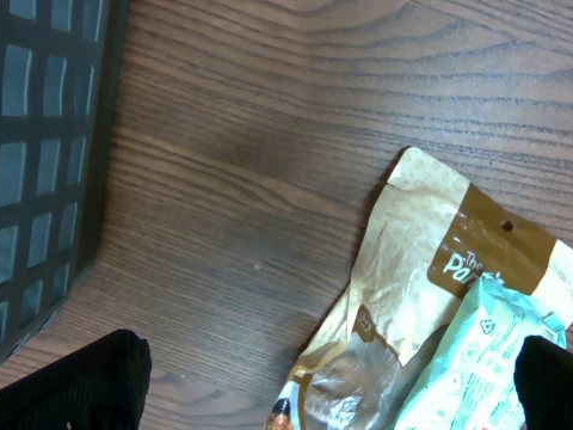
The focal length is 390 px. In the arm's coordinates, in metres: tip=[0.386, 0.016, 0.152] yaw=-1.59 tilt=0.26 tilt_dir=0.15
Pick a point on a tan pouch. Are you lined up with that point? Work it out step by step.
Tan pouch: at (443, 237)
Where the gripper would land: (336, 220)
Error right in the image ≈ 0.062 m
Error up in the image ≈ -0.002 m
Image right, in the arm's axes = (cos(yaw), sin(yaw)) = (cos(-1.59), sin(-1.59)) = (-0.019, -1.000)
Image up, in the arm's axes = (-sin(yaw), cos(yaw)) = (1.000, -0.019)
Move = error right × image right + error up × image up = 0.062 × (-0.019, -1.000) + (-0.002) × (1.000, -0.019) = (-0.003, -0.062) m
Goal = tip + move = (0.386, 0.016) + (-0.003, -0.062) = (0.383, -0.046) m
Length of the move = √((-0.003)² + (-0.062)²) = 0.062 m
Lined up (within 0.02 m)? 0.062 ≥ 0.02, so no
